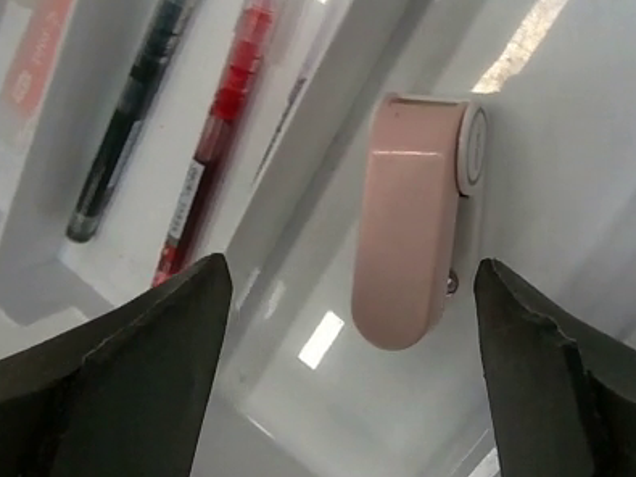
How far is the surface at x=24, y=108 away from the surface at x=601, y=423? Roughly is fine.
Approx. 22 cm.
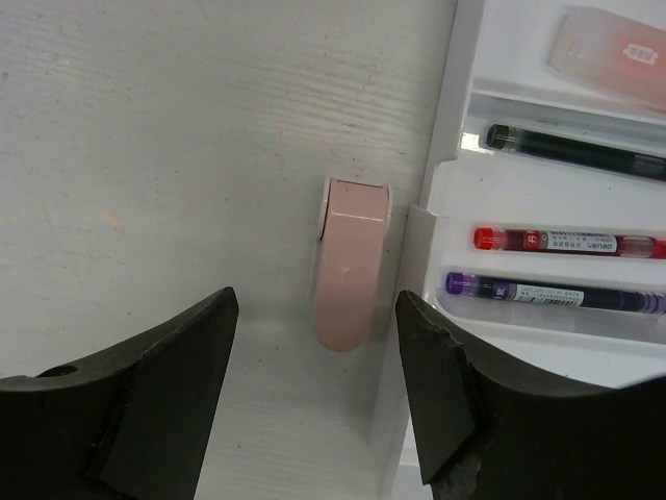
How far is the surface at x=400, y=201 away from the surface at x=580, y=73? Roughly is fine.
Approx. 8 cm.
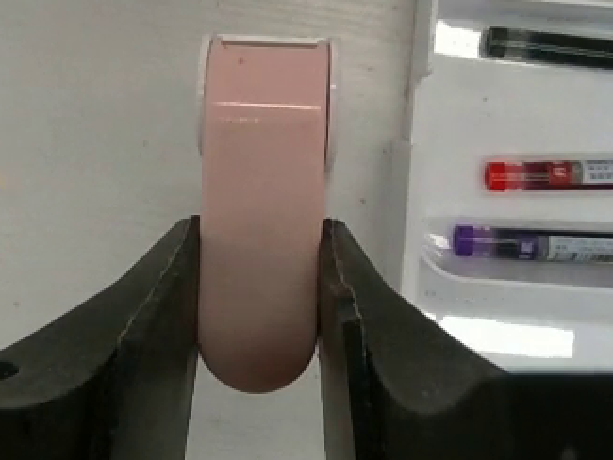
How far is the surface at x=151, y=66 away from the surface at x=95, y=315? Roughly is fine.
Approx. 15 cm.
